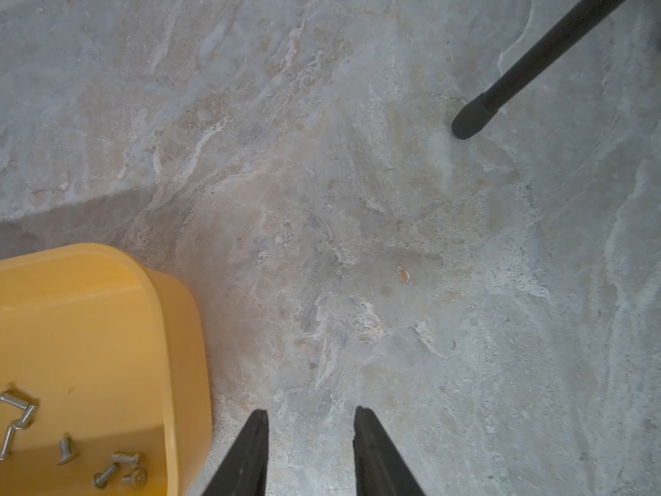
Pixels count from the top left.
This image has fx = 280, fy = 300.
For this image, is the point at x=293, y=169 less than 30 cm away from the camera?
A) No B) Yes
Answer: B) Yes
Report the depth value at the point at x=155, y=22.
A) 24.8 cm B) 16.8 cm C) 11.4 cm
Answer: A) 24.8 cm
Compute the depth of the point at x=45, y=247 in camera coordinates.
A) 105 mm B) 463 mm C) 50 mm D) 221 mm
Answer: D) 221 mm
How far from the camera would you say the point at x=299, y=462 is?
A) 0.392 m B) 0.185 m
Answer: B) 0.185 m
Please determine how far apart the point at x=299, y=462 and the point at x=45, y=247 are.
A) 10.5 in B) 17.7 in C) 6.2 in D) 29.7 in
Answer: A) 10.5 in
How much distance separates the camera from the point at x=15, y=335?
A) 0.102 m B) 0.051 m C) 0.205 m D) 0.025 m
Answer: C) 0.205 m
